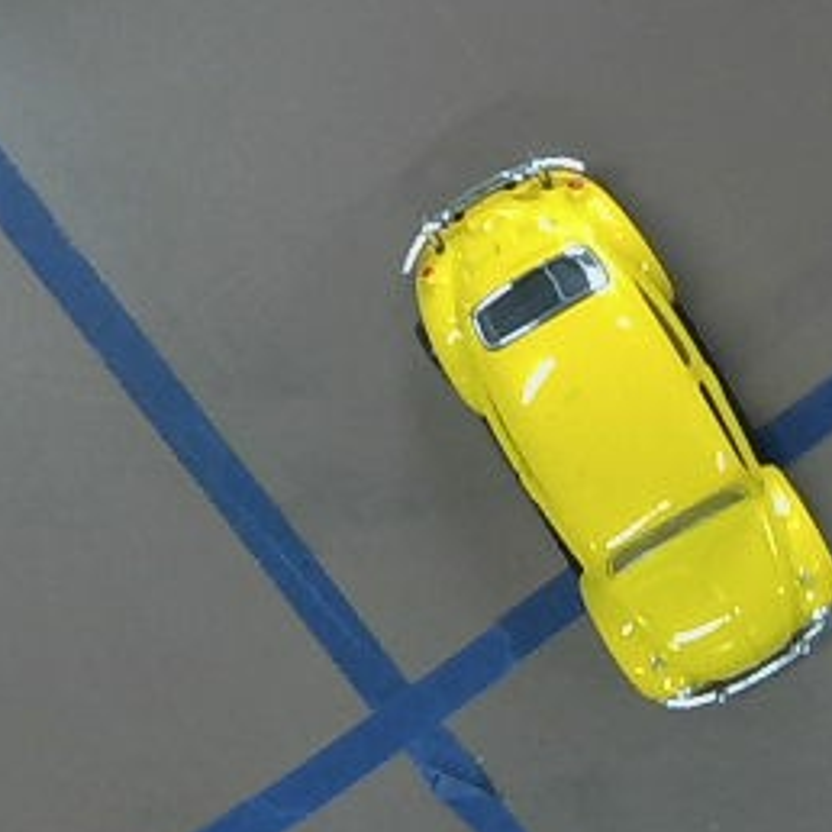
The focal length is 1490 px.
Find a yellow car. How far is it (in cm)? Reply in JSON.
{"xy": [549, 317], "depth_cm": 27.7}
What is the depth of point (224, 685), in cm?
31.2
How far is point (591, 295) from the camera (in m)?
0.277
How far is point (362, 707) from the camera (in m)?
0.314
